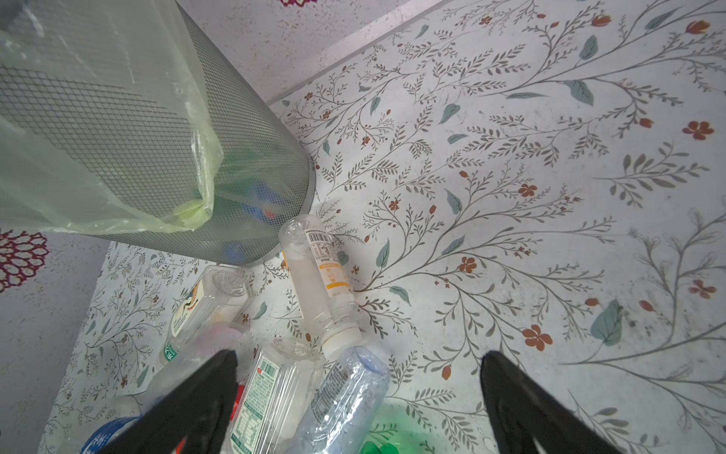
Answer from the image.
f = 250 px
Operator: The blue label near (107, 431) doesn't move. Which way, right or left, does the white-capped bottle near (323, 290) need to travel in the image to reach it?
Robot: left
Operator: From the white-capped bottle, which vertical direction in the image leads to the blue label? Say up or down.
Robot: down
